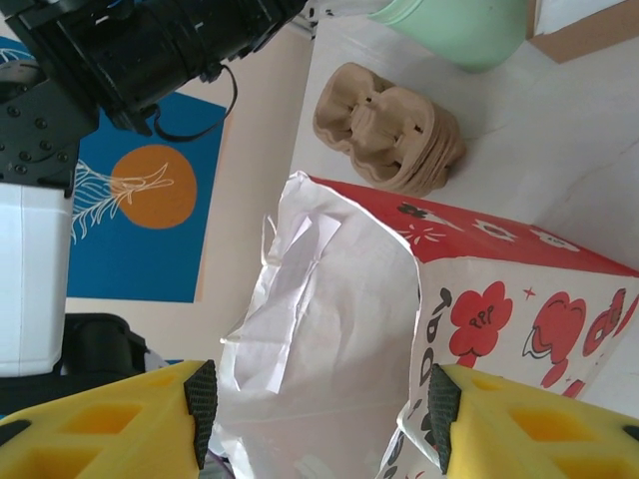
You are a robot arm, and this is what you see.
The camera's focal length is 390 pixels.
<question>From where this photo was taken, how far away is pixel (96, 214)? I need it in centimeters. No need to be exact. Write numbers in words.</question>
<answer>Seventy-one centimetres</answer>
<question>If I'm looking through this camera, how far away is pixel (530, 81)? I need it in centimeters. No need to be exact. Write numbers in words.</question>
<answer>Thirty-nine centimetres</answer>
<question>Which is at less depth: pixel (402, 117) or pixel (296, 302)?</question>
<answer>Pixel (296, 302)</answer>
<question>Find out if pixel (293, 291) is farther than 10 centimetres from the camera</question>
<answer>Yes</answer>
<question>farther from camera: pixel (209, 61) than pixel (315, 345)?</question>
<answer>No</answer>
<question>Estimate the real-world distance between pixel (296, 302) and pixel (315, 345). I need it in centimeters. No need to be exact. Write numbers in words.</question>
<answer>Five centimetres</answer>
